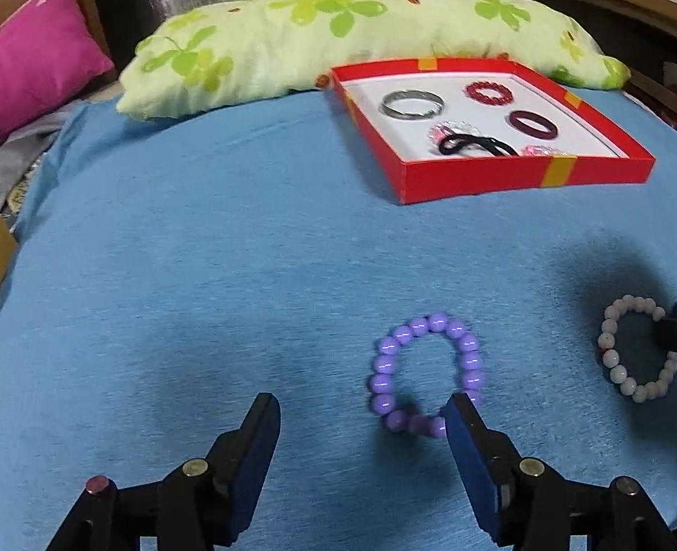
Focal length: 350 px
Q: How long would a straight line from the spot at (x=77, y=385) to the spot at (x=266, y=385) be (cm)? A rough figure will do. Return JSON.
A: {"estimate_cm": 14}
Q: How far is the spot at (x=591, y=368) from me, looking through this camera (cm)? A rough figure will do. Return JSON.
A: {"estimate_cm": 14}
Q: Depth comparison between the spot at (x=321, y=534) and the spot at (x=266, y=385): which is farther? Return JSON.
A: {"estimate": "spot at (x=266, y=385)"}
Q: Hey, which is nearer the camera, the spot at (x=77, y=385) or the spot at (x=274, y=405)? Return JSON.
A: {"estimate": "spot at (x=274, y=405)"}
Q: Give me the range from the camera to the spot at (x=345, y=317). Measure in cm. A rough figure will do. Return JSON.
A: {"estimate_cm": 18}
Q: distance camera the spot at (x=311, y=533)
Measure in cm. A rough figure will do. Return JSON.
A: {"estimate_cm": 12}
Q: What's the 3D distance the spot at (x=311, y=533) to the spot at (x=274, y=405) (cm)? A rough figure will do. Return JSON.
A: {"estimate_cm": 6}
